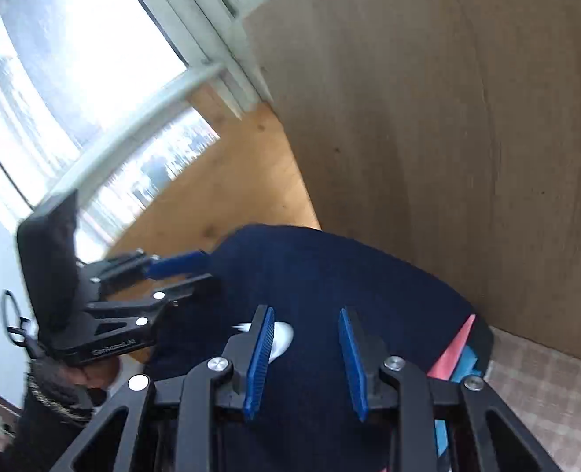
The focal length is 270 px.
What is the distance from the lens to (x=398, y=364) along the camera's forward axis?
72 mm

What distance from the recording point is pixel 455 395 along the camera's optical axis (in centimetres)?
5.8

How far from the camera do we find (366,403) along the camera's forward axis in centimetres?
6.3

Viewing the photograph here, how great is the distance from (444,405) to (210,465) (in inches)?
2.47

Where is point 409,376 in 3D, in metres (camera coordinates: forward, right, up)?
(0.065, 0.034, -0.040)

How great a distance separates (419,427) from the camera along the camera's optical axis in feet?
0.153

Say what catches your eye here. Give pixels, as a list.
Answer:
- stacked clothes [459,351]
- navy garment [332,274]
- checked cloth [569,407]

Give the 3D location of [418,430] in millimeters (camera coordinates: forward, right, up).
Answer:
(46, 29, -45)

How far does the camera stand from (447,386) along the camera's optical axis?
6.2 centimetres

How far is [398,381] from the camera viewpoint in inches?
2.53

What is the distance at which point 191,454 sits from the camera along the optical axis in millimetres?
43

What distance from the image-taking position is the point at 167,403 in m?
0.062
